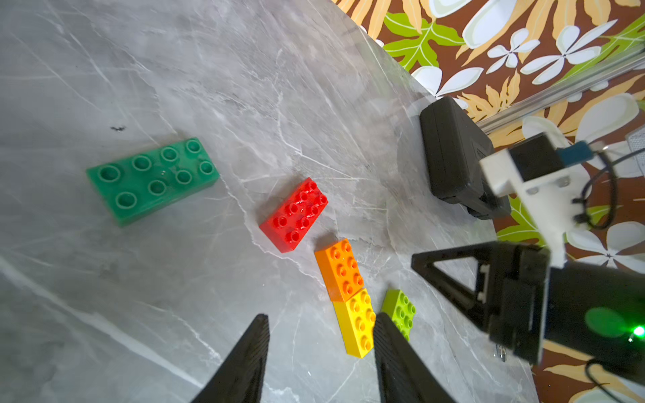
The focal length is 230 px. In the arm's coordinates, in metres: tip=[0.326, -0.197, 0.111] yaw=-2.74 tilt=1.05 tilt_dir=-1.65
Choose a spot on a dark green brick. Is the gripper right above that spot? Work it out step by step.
Dark green brick: pixel (151, 179)
Spot straight below the gripper: (236, 317)
Offset right in the image ≈ -0.071 m
Offset up in the image ≈ 0.075 m
Image right, in the arm's axes = (cos(yaw), sin(yaw)) = (cos(-2.74), sin(-2.74)) = (-0.920, -0.391)
Image up, in the arm's axes = (-sin(yaw), cos(yaw)) = (0.391, -0.920)
Move = offset right * image right + offset up * image up = -0.071 * (-0.920, -0.391) + 0.075 * (0.391, -0.920) = (0.095, -0.041) m
New position = tip + move = (0.326, -0.197) + (0.095, -0.041) = (0.421, -0.238) m
Distance to move = sqrt(0.095^2 + (-0.041)^2) = 0.103 m
Lined up (within 0.02 m)? 0.103 >= 0.02, so no
